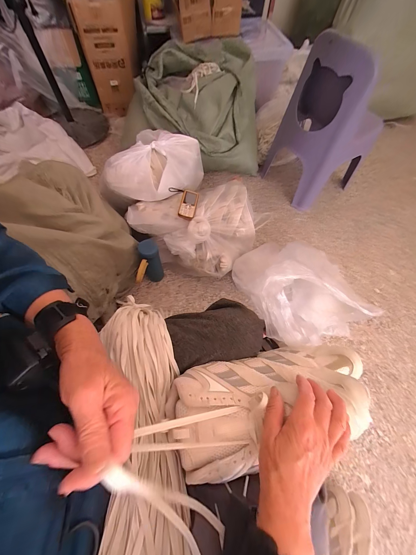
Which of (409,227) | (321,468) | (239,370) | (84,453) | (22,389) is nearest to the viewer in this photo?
(84,453)

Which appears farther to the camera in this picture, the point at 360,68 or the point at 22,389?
the point at 360,68

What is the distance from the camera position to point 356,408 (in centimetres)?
29.9

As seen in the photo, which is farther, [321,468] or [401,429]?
[401,429]

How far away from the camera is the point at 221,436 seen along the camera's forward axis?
28.4 centimetres

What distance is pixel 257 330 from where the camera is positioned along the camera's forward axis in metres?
0.39

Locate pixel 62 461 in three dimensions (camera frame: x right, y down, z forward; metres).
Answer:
(-0.123, 0.156, 0.185)

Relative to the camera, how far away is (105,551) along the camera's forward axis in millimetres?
238

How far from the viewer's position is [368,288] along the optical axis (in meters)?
0.93

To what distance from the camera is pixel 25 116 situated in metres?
1.23

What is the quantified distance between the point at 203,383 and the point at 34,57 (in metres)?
2.01

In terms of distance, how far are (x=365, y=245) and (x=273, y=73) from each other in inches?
35.83

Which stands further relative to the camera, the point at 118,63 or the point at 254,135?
the point at 118,63

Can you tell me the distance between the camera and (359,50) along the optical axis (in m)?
0.64

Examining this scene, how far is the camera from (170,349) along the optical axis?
0.37 m

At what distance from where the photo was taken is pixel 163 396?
340 mm

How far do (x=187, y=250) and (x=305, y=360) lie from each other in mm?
488

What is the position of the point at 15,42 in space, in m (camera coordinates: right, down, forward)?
(-1.088, -1.325, 1.231)

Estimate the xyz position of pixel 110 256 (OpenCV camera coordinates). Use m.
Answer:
(-0.314, -0.069, 0.701)

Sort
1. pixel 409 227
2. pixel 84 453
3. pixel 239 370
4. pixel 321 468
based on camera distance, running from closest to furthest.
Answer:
pixel 84 453 → pixel 321 468 → pixel 239 370 → pixel 409 227

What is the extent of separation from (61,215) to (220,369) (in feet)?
1.94

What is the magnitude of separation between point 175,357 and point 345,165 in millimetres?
1381

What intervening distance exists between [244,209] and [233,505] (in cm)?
73.2
